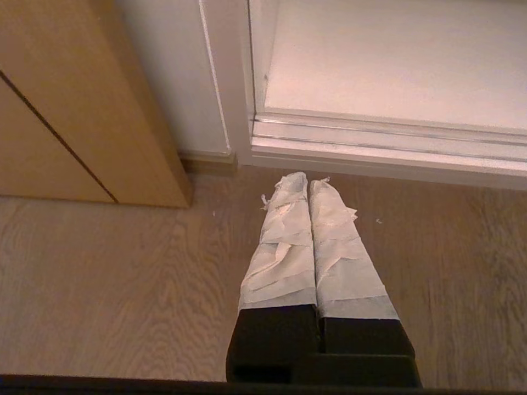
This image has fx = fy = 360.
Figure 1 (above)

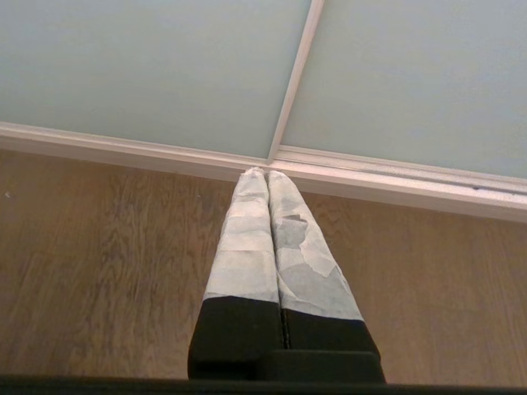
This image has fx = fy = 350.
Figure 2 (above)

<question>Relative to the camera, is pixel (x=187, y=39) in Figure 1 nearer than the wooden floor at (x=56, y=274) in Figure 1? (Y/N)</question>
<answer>Y</answer>
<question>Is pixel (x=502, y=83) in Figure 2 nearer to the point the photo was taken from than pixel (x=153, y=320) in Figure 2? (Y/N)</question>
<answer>Y</answer>
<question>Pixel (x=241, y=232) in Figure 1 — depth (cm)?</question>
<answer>73.7</answer>
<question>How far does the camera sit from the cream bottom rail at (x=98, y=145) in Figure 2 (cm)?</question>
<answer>71.0</answer>
